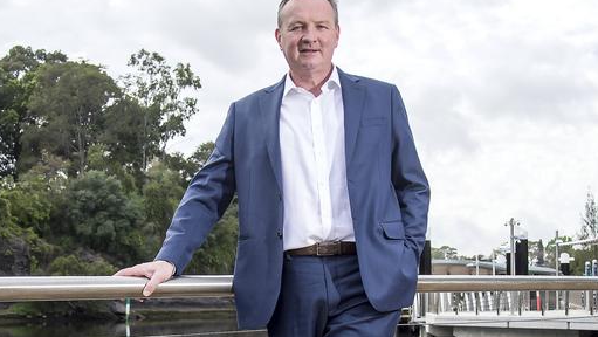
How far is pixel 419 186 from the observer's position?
2113 mm

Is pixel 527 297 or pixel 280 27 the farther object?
pixel 527 297

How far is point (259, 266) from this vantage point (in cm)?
203

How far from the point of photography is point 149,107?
153 feet

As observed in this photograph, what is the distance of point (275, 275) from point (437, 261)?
126 feet

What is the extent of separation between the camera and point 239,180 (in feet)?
7.07

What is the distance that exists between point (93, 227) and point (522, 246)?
22.6 m

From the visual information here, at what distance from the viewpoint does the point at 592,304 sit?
730 inches

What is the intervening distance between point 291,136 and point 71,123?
4503 centimetres

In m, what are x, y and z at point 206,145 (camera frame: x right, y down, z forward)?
(-4.49, -1.11, 45.88)

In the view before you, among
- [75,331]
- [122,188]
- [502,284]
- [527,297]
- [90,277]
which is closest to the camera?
[90,277]

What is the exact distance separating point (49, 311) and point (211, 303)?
750cm

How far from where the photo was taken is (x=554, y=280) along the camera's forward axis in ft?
9.59

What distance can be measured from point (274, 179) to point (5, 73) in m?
49.7

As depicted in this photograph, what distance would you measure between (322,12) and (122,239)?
3646 centimetres

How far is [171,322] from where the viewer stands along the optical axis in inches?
1374

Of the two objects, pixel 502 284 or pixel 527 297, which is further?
pixel 527 297

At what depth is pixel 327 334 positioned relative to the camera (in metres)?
2.01

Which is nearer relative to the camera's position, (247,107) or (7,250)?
(247,107)

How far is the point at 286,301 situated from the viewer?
2.03 metres

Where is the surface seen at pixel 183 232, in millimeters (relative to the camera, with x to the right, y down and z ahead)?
(-257, 142, 2096)

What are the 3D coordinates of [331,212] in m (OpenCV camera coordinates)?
(0.07, 0.10, 2.04)

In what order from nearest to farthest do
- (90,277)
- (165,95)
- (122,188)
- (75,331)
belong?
1. (90,277)
2. (75,331)
3. (122,188)
4. (165,95)
